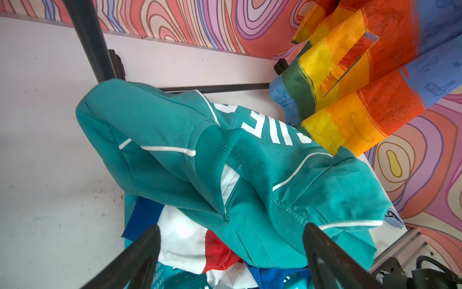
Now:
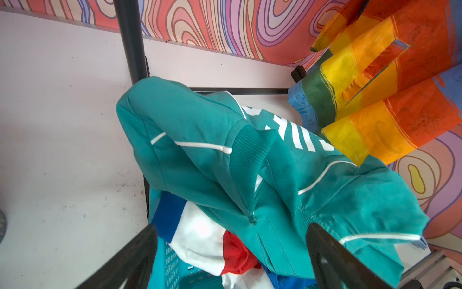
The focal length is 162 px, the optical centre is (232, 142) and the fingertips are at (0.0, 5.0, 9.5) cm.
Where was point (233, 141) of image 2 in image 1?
[196, 143]
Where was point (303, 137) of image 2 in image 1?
[281, 131]
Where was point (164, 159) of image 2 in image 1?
[134, 164]
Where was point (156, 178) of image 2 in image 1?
[127, 184]
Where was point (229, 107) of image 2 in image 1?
[194, 108]
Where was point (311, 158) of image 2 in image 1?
[289, 152]
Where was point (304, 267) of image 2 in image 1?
[284, 258]
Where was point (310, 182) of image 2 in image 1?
[287, 176]
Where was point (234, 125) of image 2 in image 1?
[196, 127]
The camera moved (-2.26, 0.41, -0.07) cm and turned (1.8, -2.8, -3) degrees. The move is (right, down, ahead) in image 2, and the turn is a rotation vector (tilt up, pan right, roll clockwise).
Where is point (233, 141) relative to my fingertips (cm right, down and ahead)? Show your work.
Same point in image 1: (196, 143)
Lens distortion: small
Without the rotation = (196, 143) rotated by (-1.8, 2.8, 3) degrees = (204, 146)
Shift in x = 204 - 233 = -29 px
Pixels from centre = 204 - 232 = -28 px
Depth = (focal length × move right - pixels from centre × move ahead) / shift = (162 × (-2.26) - (-28) × (-0.07)) / (-29) = (-366.12 - 1.96) / (-29) = -368.08 / (-29) = 12.7 cm
Right of the camera = (x - centre x) × depth / focal length = (233 - 232) × 12.7 / 162 = 0.1 cm
Down from the camera = (y - centre y) × depth / focal length = (141 - 142) × 12.7 / 162 = -0.1 cm
From the fingertips = (right, down, depth) - fingertips = (0.1, -0.1, 12.7) - (0.0, 5.0, 9.5) = (0.1, -5.1, 3.2) cm
Between the fingers? no
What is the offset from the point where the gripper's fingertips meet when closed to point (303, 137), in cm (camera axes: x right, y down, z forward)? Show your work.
Same point in image 1: (281, 131)
Lens distortion: small
Without the rotation = (281, 131) rotated by (-1.8, 2.8, 3) degrees = (290, 139)
Shift in x = 290 - 303 = -13 px
Pixels from centre = 290 - 232 = 58 px
Depth = (focal length × move right - pixels from centre × move ahead) / shift = (162 × (-2.26) - 58 × (-0.07)) / (-13) = (-366.12 - (-4.06)) / (-13) = -362.06 / (-13) = 27.9 cm
Right of the camera = (x - centre x) × depth / focal length = (303 - 232) × 27.9 / 162 = 12.2 cm
Down from the camera = (y - centre y) × depth / focal length = (137 - 142) × 27.9 / 162 = -0.9 cm
From the fingertips = (right, down, depth) - fingertips = (12.2, -0.9, 27.9) - (0.0, 5.0, 9.5) = (12.2, -5.9, 18.4) cm
Between the fingers? no
